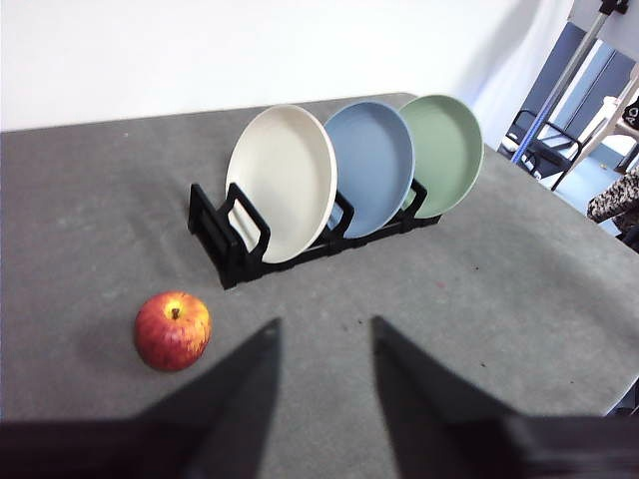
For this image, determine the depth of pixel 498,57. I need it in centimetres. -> Close to 135.2cm.
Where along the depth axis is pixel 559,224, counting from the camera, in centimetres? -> Approximately 88.1cm.
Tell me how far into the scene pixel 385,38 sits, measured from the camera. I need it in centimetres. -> Around 102.3cm.
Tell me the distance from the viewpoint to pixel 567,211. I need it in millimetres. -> About 924mm.
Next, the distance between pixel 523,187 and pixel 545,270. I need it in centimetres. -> Roughly 26.0cm in a straight line.
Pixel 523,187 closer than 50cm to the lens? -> no
